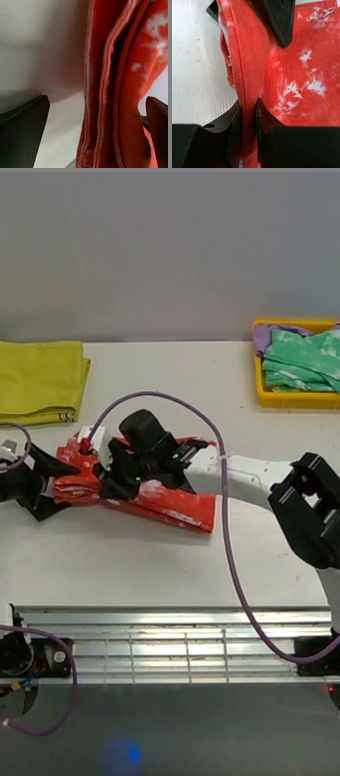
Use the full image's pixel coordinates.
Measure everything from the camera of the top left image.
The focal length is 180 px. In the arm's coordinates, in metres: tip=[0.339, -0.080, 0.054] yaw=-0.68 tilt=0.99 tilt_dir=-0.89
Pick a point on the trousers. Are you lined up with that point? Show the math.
Trousers: at (142, 60)
Where the gripper would land if it went straight down: (62, 78)
Gap right in the image: about 0.019 m
Gap up in the image: about 0.051 m
Image right, in the arm's axes = (cos(yaw), sin(yaw)) = (cos(-0.68), sin(-0.68)) = (0.778, -0.629)
Image up, in the arm's axes = (-sin(yaw), cos(yaw)) = (0.629, 0.778)
Move = gap right * image right + gap up * image up = 0.019 * (0.778, -0.629) + 0.051 * (0.629, 0.778) = (0.047, 0.028) m
New position = tip + move = (0.339, -0.080) + (0.047, 0.028) = (0.386, -0.052) m
Length of the move = sqrt(0.047^2 + 0.028^2) = 0.055 m
Lined up (within 0.02 m)? 0.055 >= 0.02, so no
